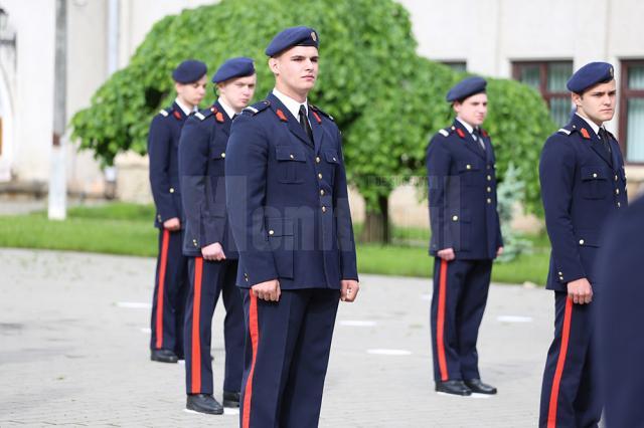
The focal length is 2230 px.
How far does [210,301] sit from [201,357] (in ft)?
1.26

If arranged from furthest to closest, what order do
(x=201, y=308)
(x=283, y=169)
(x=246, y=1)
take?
(x=246, y=1), (x=201, y=308), (x=283, y=169)

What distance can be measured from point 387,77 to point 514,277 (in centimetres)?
795

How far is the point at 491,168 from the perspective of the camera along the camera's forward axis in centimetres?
1380

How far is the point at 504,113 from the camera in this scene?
3364 cm

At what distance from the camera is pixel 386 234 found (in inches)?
1366

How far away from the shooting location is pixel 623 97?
137 feet

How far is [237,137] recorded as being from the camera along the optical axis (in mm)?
8510

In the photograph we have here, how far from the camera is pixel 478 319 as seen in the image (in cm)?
1338

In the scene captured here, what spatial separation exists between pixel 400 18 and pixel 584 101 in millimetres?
24802

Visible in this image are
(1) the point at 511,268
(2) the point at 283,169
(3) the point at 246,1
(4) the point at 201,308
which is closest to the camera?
(2) the point at 283,169

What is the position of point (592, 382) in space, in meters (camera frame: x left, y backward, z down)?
(-1.19, -9.78, 0.74)

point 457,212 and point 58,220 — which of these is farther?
point 58,220

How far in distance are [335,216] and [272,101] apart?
1.69 ft

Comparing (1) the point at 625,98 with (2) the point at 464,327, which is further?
(1) the point at 625,98

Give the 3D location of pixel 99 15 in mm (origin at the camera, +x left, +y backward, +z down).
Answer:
(5382, -53793, -4799)

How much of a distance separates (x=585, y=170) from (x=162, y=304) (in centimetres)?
518

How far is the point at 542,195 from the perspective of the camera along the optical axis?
992 cm

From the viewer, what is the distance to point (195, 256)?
39.2ft

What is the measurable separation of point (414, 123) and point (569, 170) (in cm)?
2341

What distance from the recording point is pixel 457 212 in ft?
44.1

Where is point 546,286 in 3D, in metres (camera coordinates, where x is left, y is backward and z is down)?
(-1.02, -10.10, 0.33)

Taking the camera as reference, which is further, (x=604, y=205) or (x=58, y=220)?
(x=58, y=220)
